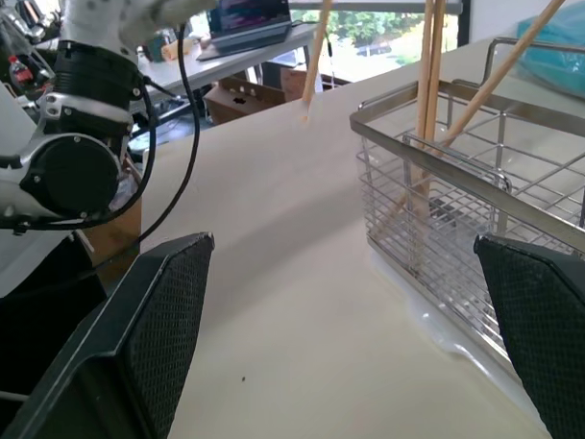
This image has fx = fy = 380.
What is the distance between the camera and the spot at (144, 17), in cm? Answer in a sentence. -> The camera is separated from the spot at (144, 17) by 28.6 cm.
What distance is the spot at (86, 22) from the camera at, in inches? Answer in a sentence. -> From the viewpoint of this photo, the spot at (86, 22) is 10.7 in away.
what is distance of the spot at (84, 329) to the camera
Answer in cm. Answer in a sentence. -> The camera is separated from the spot at (84, 329) by 5.9 cm.
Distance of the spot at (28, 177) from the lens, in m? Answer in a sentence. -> The spot at (28, 177) has a depth from the camera of 0.262 m.
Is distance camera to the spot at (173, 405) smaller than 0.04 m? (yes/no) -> No
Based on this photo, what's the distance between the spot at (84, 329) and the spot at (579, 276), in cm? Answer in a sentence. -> The distance from the spot at (84, 329) to the spot at (579, 276) is 8.8 cm.
